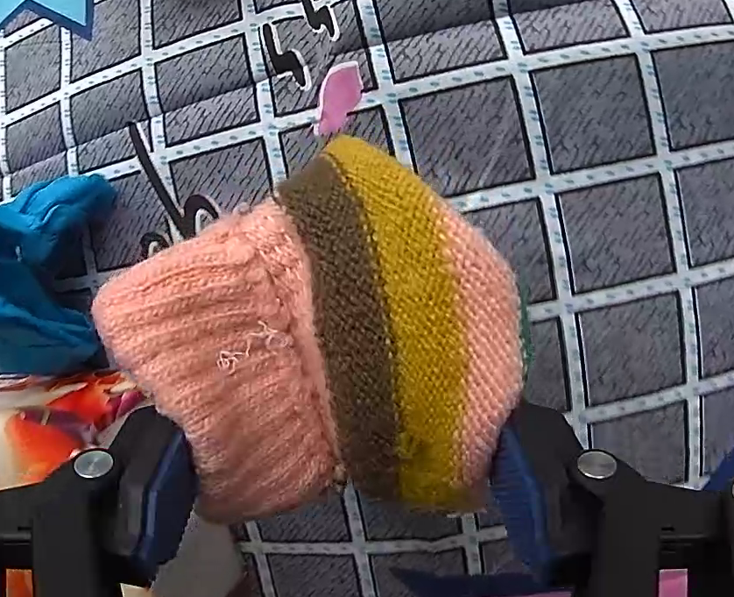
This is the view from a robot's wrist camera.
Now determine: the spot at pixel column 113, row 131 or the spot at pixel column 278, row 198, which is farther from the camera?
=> spot at pixel column 113, row 131
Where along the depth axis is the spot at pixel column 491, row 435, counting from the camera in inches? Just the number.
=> 3.7
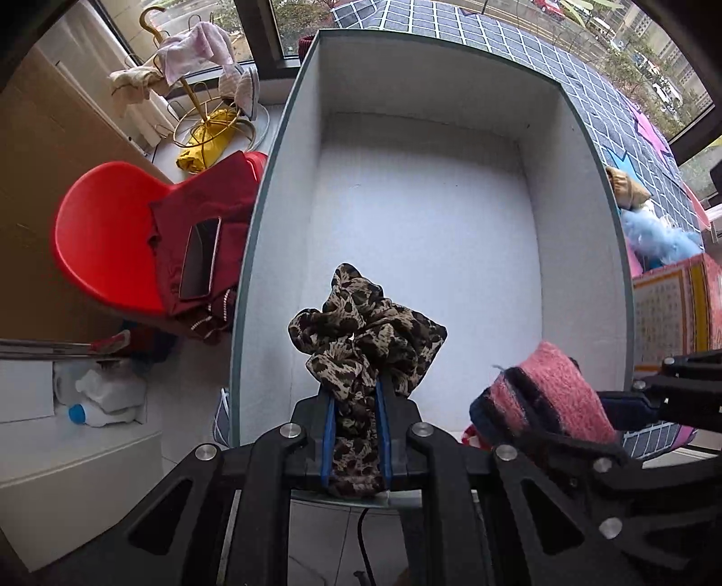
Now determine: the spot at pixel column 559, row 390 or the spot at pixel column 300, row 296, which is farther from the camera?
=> spot at pixel column 300, row 296
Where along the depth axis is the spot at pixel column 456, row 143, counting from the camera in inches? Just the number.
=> 8.4
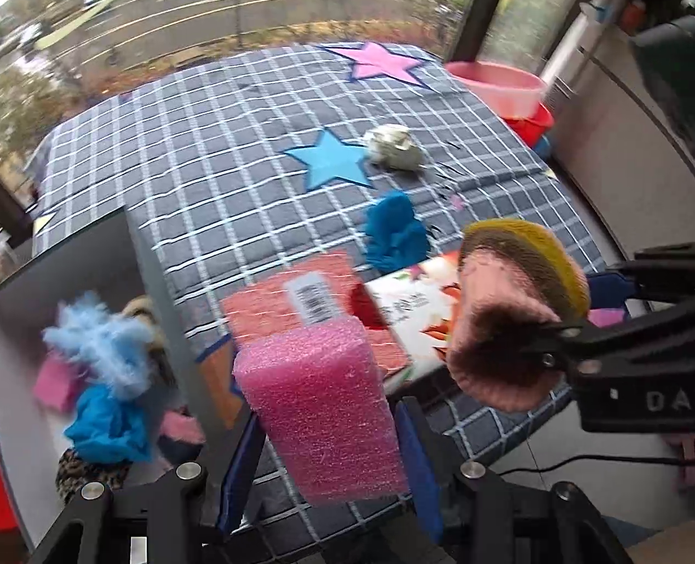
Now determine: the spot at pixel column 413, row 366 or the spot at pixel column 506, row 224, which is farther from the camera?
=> spot at pixel column 413, row 366
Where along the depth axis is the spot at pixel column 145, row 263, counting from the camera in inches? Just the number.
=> 9.4
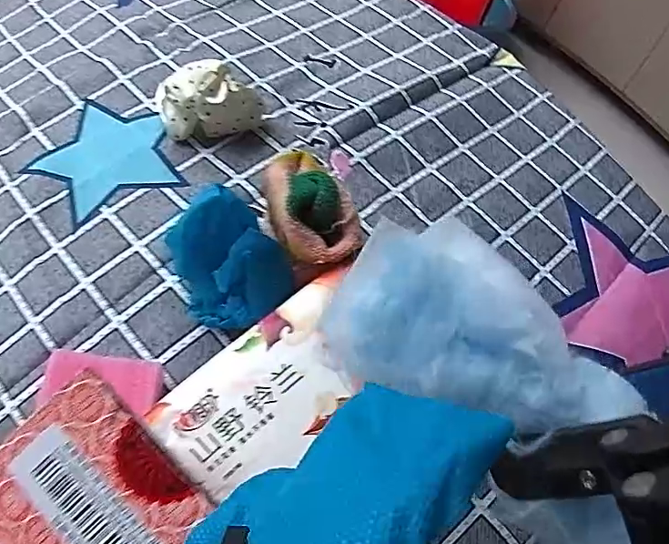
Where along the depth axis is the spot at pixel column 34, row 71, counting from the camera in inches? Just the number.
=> 21.7
